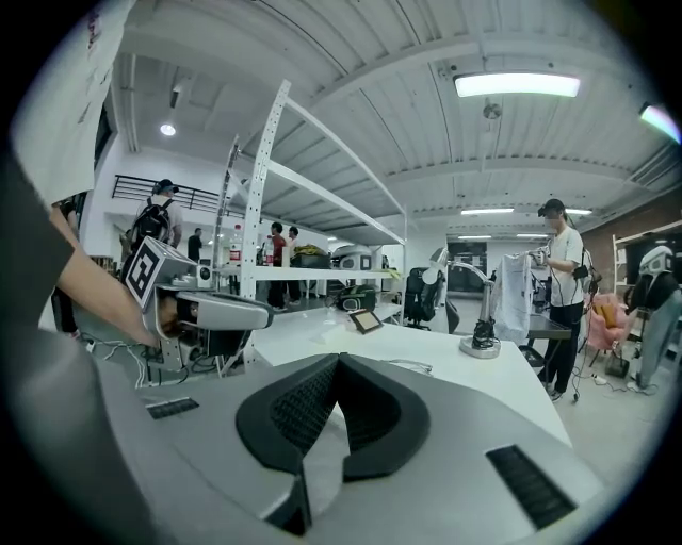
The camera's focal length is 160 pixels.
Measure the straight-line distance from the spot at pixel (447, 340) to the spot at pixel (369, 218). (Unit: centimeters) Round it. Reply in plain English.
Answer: The 3D distance between the spot at pixel (447, 340) and the spot at pixel (369, 218) comes to 96 cm.
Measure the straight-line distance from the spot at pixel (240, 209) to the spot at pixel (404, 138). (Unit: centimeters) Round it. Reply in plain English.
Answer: The 3D distance between the spot at pixel (240, 209) and the spot at pixel (404, 138) comes to 233 cm.
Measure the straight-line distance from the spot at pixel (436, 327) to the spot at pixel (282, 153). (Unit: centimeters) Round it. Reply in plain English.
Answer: The 3D distance between the spot at pixel (436, 327) and the spot at pixel (282, 153) comes to 348 cm.
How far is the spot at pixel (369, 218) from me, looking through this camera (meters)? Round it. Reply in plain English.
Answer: The estimated depth of the spot at pixel (369, 218) from the camera is 1.19 m.
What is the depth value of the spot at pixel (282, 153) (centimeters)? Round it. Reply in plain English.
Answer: The spot at pixel (282, 153) lies at roughly 96 cm from the camera.
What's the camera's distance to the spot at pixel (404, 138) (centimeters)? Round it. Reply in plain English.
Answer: The range from the camera to the spot at pixel (404, 138) is 182 cm.
